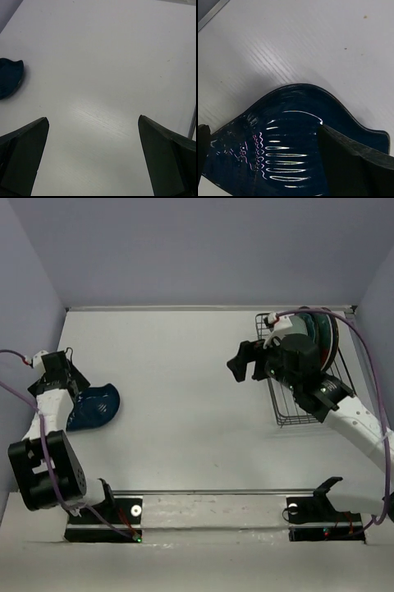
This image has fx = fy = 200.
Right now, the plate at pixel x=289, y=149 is 7.8 cm from the gripper tips.
